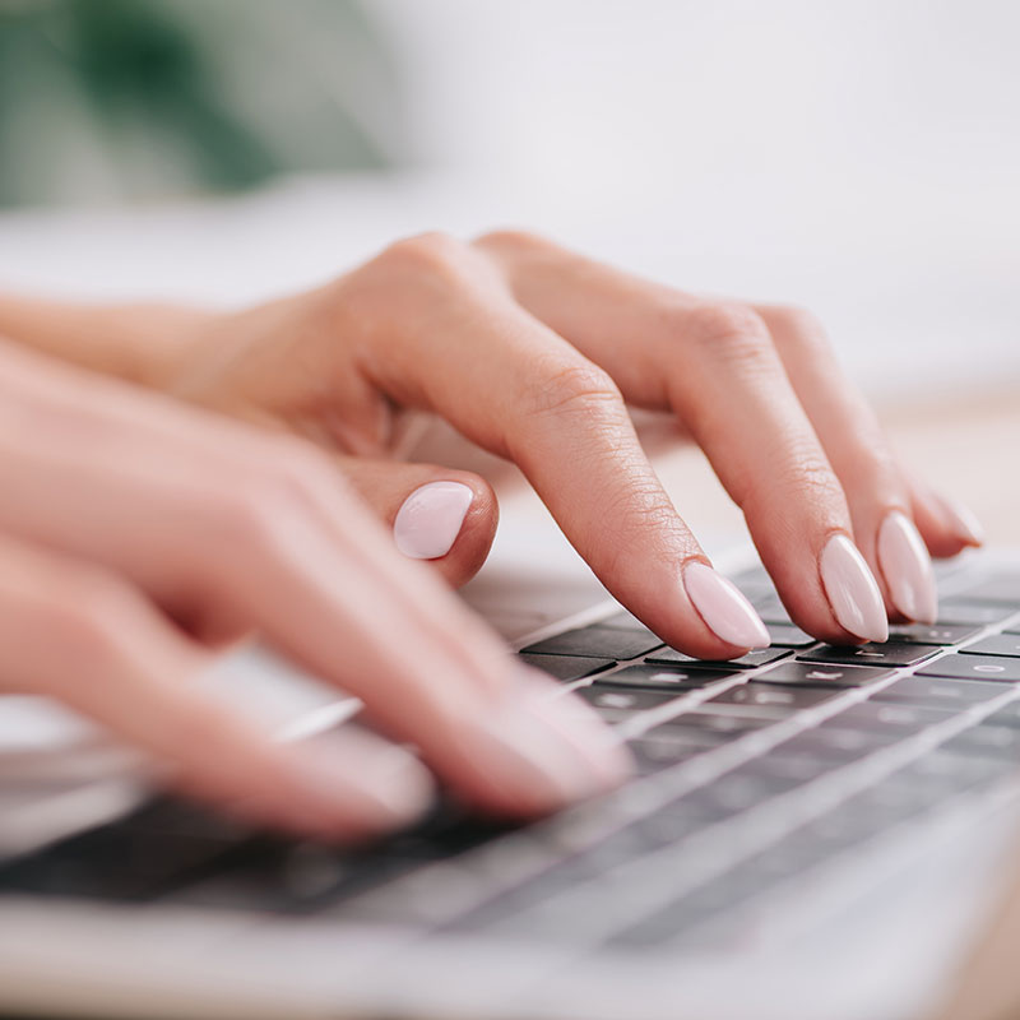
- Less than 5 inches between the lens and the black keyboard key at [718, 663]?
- No.
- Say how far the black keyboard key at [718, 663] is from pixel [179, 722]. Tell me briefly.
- approx 3.5 inches
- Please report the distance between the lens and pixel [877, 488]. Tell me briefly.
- Around 12.2 inches.
